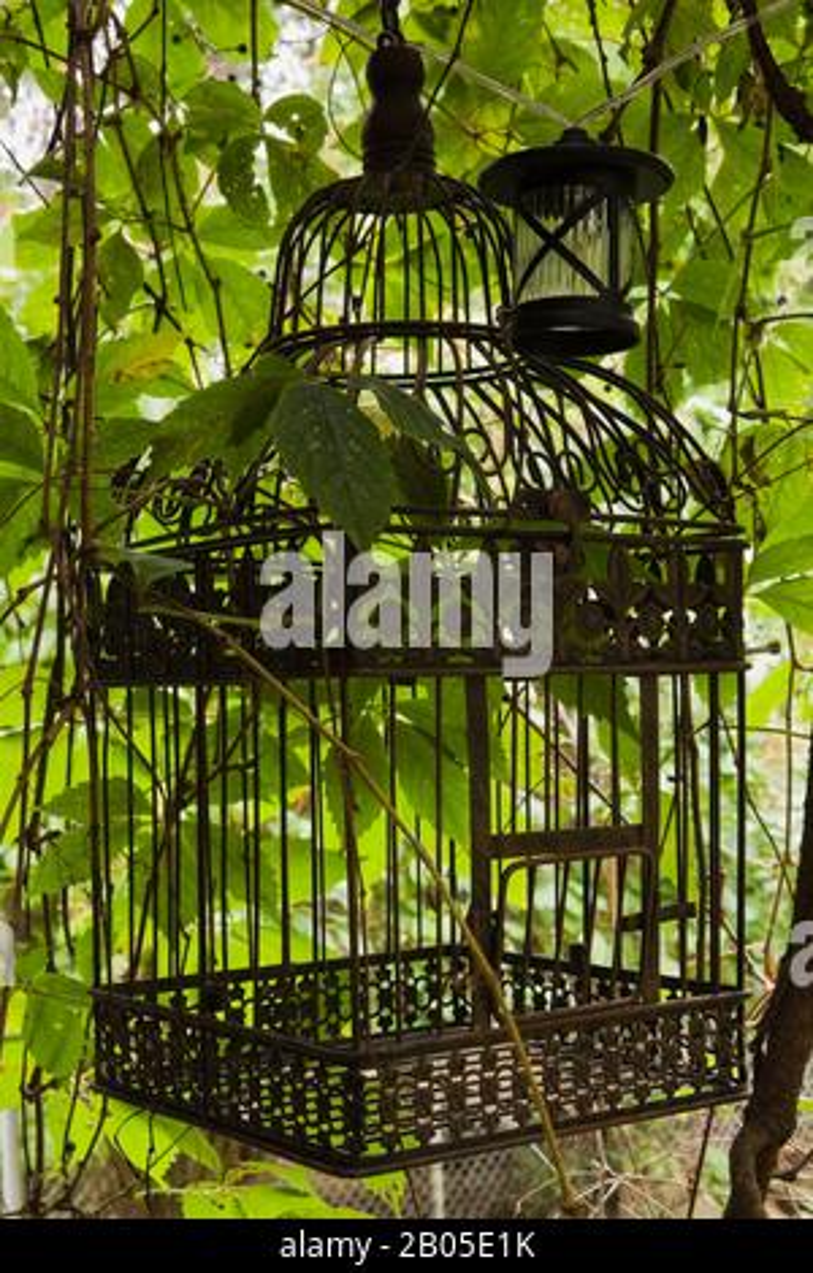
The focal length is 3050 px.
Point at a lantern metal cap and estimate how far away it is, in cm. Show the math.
Position in the image: (578, 169)
Edges: (481, 174), (670, 169)
Size in pixels = sqrt((670 - 481)^2 + (174 - 169)^2) = 189 px
True size: about 9.9 cm
Depth = focal length * true size / size in pixels = 3050 * 9.9 / 189 = 159.8 cm
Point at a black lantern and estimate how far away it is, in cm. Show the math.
Position in the image: (575, 242)
Edges: (567, 356), (581, 131)
Size in pixels = sqrt((581 - 567)^2 + (356 - 131)^2) = 225 px
True size: about 12.0 cm
Depth = focal length * true size / size in pixels = 3050 * 12.0 / 225 = 162.7 cm
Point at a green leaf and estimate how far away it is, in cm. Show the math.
Position in the image: (337, 459)
Edges: (291, 385), (380, 529)
Size in pixels = sqrt((380 - 291)^2 + (529 - 385)^2) = 169 px
True size: about 7.0 cm
Depth = focal length * true size / size in pixels = 3050 * 7.0 / 169 = 126.3 cm
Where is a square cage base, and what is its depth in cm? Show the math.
Position in the image: (410, 1057)
Edges: (101, 1057), (741, 1052)
Size in pixels = sqrt((741 - 101)^2 + (1057 - 1052)^2) = 640 px
True size: about 32.0 cm
Depth = focal length * true size / size in pixels = 3050 * 32.0 / 640 = 152.5 cm
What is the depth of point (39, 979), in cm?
171.8
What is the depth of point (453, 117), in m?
1.950
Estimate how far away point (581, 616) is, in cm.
148.9
